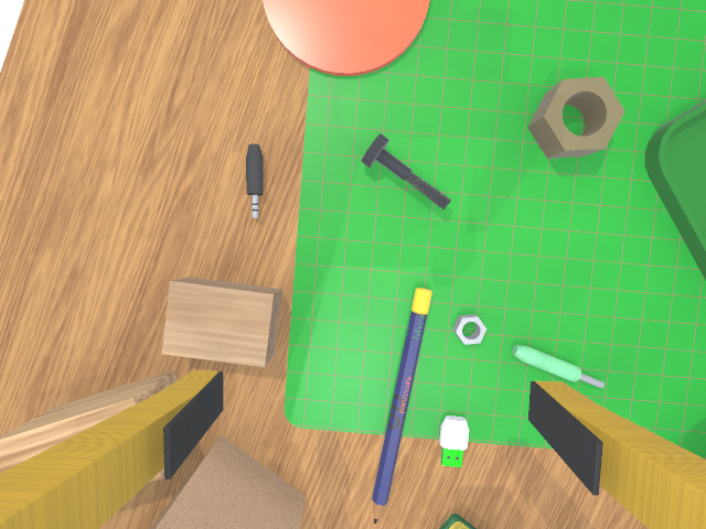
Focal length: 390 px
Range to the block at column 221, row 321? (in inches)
8.5
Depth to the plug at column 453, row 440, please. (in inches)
9.2
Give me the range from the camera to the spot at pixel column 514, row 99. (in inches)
9.1
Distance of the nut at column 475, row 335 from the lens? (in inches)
9.2
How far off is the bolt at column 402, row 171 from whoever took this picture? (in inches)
8.7
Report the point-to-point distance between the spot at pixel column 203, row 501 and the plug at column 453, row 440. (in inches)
5.6
